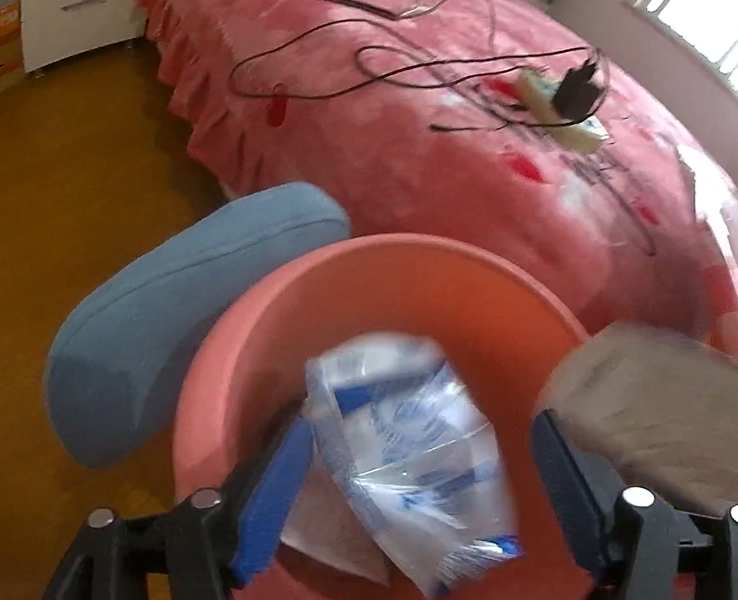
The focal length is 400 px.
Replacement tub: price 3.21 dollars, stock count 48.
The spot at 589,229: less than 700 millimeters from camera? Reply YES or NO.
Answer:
YES
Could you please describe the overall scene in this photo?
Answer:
A gripper is reaching over a round, reddish-pink tub that holds a clear plastic packet with blue markings. Beside it are a blue cushioned object and a bed with a pink patterned cover, on which dark cables and a power strip are lying. The floor is brown, and bright light comes in at the upper right.
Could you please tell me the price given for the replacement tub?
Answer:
The price given for the replacement tub is 3.21 dollars.
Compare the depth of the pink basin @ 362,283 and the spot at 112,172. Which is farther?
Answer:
the spot at 112,172
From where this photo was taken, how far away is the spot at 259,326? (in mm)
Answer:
about 154 millimeters
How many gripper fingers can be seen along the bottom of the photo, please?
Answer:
Two gripper fingers.
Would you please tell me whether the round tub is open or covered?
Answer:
The tub is open at the top.
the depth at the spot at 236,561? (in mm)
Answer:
about 63 millimeters
